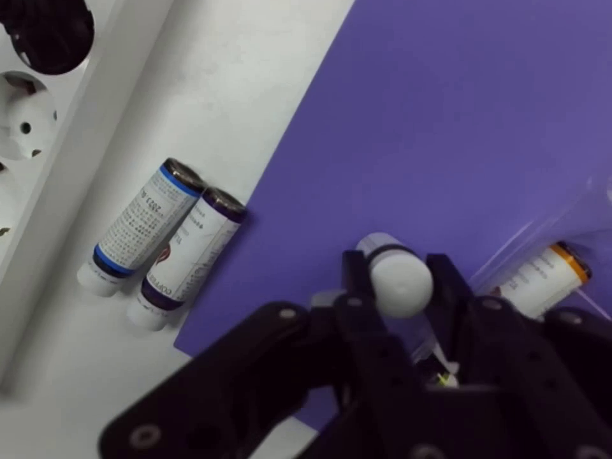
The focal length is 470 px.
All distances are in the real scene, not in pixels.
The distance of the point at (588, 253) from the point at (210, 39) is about 21.7 cm.
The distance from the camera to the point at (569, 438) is 7.2 cm.
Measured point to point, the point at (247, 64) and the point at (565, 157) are 16.4 cm apart.
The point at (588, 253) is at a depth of 22.6 cm.
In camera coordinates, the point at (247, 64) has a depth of 23.9 cm.
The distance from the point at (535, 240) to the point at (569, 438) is 16.8 cm.
